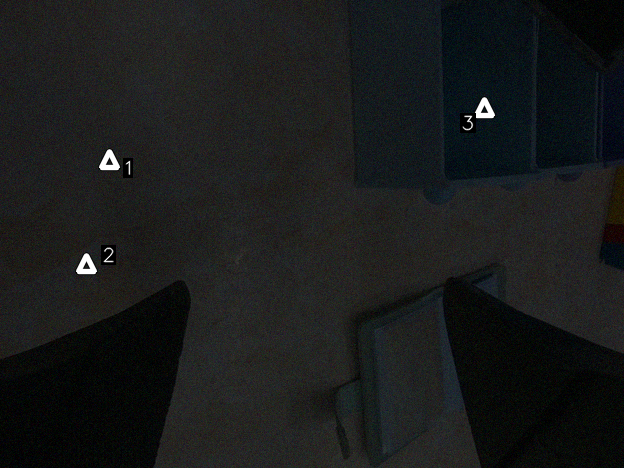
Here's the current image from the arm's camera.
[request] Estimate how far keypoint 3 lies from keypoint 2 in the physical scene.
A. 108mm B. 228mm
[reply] B
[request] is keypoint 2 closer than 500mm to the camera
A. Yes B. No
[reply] A
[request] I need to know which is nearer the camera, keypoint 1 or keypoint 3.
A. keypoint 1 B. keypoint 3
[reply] A
